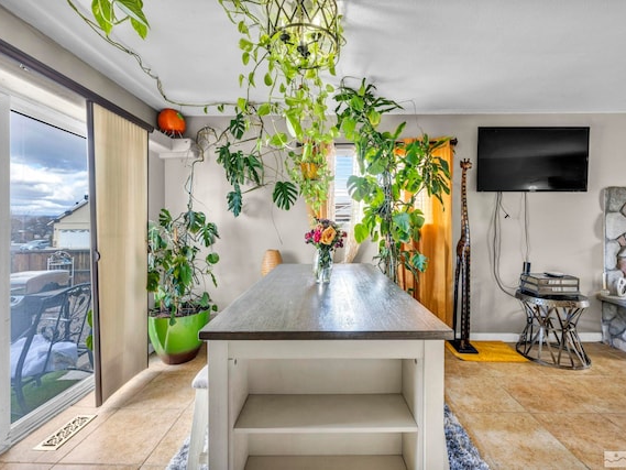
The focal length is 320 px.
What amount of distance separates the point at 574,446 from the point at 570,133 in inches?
108

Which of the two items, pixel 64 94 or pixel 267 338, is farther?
pixel 64 94

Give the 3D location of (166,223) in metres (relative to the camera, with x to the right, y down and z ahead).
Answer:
(-1.26, -0.10, 2.80)

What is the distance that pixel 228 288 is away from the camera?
327cm

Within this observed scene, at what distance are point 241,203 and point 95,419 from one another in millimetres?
1863

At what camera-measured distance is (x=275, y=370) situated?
1244 mm

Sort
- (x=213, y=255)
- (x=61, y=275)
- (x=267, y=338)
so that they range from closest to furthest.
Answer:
(x=267, y=338) < (x=61, y=275) < (x=213, y=255)

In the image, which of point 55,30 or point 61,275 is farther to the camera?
point 61,275

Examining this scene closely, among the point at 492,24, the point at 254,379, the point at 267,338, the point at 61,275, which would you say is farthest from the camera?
the point at 61,275

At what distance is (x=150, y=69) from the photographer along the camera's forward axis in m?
2.31

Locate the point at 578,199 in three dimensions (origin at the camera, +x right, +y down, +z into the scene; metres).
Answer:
(2.64, -0.35, 3.15)

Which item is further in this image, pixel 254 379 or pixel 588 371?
pixel 588 371

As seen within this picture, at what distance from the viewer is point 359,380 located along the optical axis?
124cm

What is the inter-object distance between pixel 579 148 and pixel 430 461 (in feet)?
11.3

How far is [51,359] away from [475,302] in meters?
3.53

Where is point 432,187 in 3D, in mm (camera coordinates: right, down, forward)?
(983, -387, 2610)

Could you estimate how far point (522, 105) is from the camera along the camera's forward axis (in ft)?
9.61

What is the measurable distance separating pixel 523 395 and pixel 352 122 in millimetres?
2176

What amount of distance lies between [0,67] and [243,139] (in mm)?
1834

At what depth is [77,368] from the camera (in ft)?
7.76

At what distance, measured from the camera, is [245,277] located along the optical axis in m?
3.27

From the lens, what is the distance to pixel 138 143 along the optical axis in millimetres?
2470

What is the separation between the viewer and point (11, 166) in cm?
184
